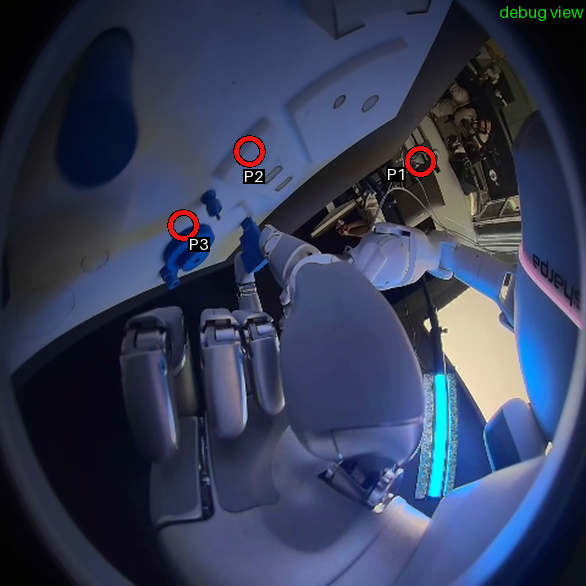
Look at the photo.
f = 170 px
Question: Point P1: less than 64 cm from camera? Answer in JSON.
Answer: {"estimate": false}

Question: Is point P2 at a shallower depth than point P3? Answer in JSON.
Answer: {"estimate": true}

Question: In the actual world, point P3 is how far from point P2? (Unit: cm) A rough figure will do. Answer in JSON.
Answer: {"estimate_cm": 9}

